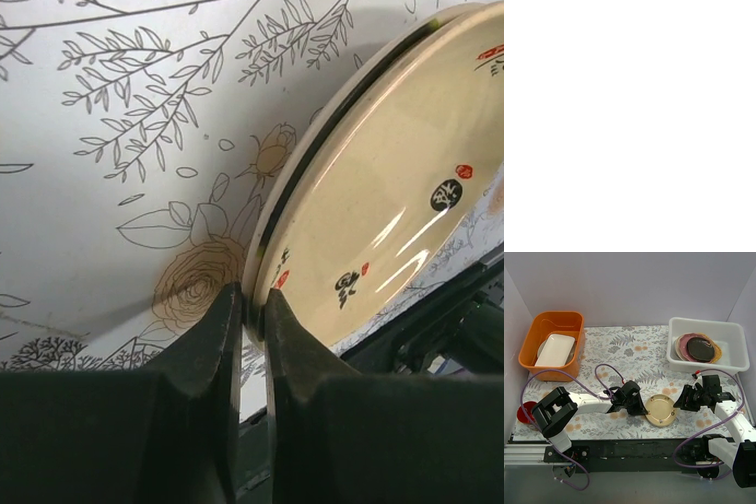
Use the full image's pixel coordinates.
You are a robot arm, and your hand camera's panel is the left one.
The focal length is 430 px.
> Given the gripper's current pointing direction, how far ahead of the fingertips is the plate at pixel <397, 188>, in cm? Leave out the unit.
6.2
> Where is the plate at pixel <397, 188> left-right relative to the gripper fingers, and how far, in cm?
right 6.4
